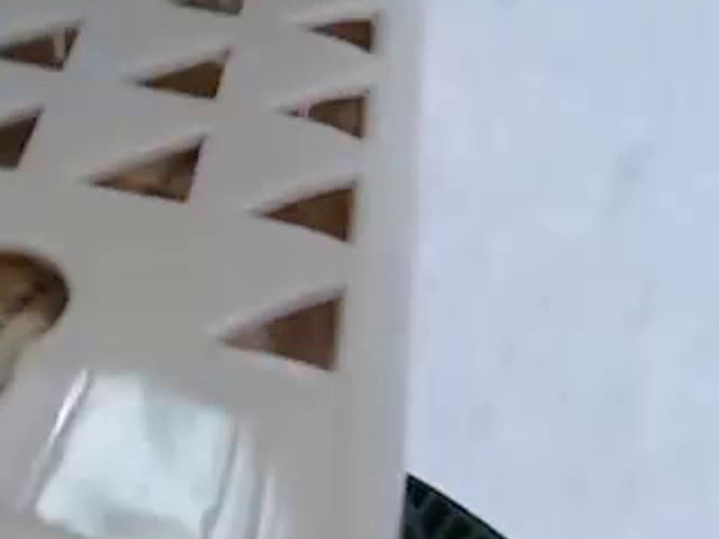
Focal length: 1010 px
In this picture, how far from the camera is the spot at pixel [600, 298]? 21.5 centimeters
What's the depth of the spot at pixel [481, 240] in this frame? 21.4 centimeters
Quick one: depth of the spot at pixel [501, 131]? 21.2 centimeters
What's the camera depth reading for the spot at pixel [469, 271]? 21.5 centimeters
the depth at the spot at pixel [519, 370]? 21.8 centimeters
